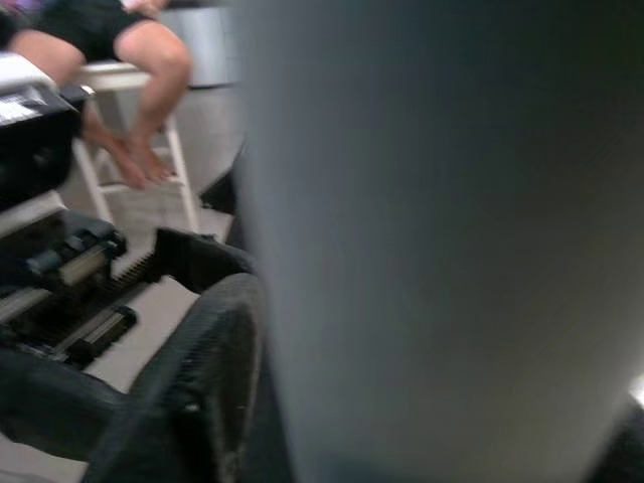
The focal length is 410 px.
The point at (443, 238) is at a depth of 49 millimeters.
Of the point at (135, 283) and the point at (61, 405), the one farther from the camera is the point at (135, 283).
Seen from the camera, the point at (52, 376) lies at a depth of 119 millimeters.
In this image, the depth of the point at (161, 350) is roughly 68 millimeters.
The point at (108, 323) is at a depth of 163 millimeters.
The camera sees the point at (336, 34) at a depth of 42 millimeters.
